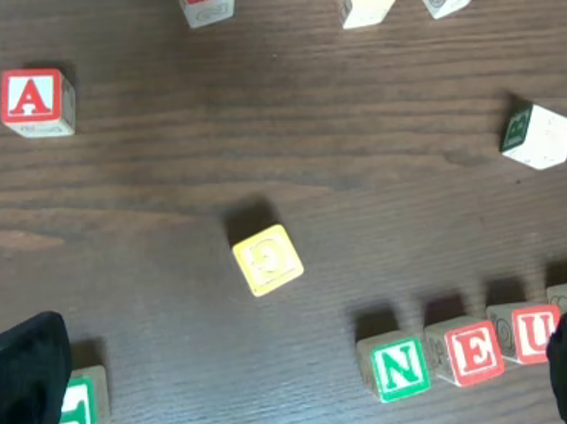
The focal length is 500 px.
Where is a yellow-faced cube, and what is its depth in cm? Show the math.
Position in the image: (265, 256)
Edges: (255, 234), (281, 285)
Apparent size = √((281 − 255)² + (285 − 234)²) = 57 px
Real size ≈ 3.1 cm
Distance = focal length × real size / apparent size = 500 × 3.1 / 57 = 27.2 cm
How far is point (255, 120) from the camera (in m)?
0.317
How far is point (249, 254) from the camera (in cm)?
27.0
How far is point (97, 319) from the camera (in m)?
0.279
